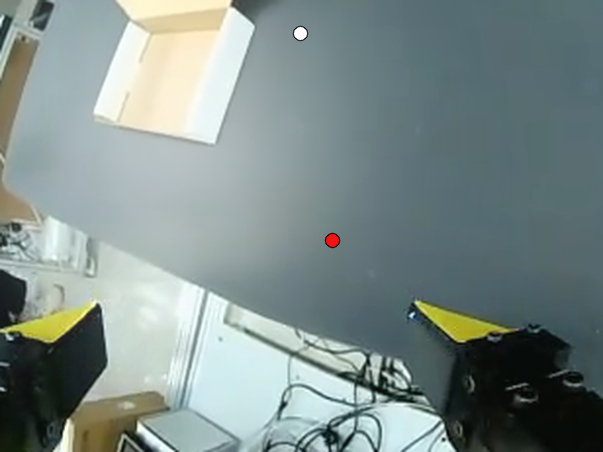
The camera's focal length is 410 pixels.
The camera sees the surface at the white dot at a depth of 37.3 cm.
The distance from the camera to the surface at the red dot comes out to 33.3 cm.
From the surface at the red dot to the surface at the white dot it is 20.3 cm.
